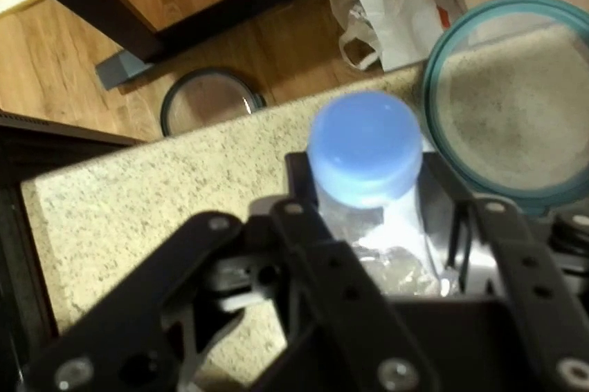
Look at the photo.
### To bring the round teal-rimmed lid horizontally closer to the blue cap near x=364, y=145, is moving it leftward in the image the wrong way?
1) yes
2) no
2

### Which would a lidar pulse from the camera bounce back from sooner: the round teal-rimmed lid or the blue cap near x=364, y=145?
1) the blue cap
2) the round teal-rimmed lid
1

### Should a rope on the round teal-rimmed lid be pulled leftwards to centre it in the frame?
1) no
2) yes
2

### Does the round teal-rimmed lid fail to be farther from the lens than the blue cap near x=364, y=145?
1) yes
2) no
2

